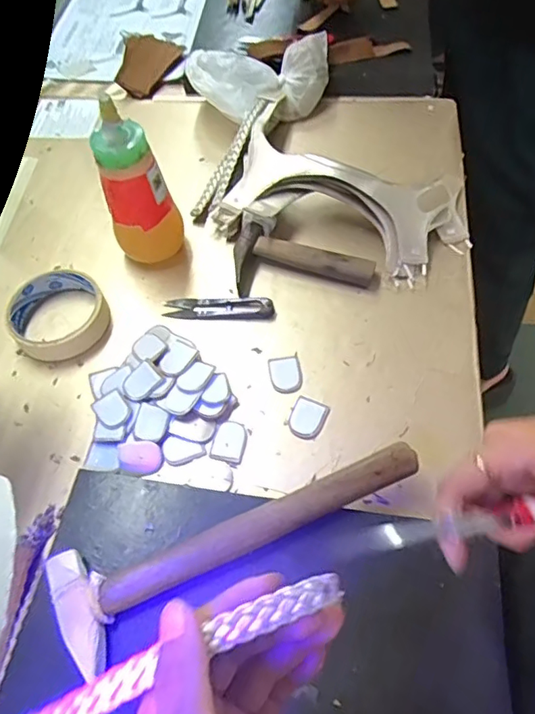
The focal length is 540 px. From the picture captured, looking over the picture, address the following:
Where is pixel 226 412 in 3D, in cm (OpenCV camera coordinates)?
(-3.3, 4.5, 43.9)

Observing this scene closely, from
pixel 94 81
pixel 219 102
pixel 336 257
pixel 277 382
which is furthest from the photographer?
pixel 94 81

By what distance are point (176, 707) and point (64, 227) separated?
490mm

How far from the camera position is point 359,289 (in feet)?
1.64

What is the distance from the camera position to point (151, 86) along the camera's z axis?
2.221 ft

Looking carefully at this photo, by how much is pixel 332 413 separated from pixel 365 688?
19.0cm

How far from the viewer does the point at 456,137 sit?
0.60 metres

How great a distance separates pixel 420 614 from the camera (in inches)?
13.44

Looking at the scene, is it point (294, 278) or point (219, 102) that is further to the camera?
point (219, 102)

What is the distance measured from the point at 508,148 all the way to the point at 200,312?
1.688 feet

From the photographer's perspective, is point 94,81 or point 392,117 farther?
point 94,81

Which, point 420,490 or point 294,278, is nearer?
point 420,490

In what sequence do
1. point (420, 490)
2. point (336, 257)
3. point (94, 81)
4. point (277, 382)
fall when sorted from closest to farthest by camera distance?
point (420, 490) < point (277, 382) < point (336, 257) < point (94, 81)

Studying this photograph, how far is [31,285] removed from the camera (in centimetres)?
50.0

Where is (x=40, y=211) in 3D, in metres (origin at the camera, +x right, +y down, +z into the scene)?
(-0.243, -0.155, 0.579)

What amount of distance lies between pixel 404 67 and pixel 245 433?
1.647 ft

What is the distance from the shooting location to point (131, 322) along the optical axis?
1.640 ft

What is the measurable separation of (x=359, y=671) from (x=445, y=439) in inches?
6.92

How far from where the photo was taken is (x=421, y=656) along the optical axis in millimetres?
330

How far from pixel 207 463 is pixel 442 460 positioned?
0.18m

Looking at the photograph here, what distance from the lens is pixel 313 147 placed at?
23.96 inches

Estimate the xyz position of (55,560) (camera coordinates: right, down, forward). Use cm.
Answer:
(-13.6, 13.1, 34.8)

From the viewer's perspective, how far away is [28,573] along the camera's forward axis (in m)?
0.38
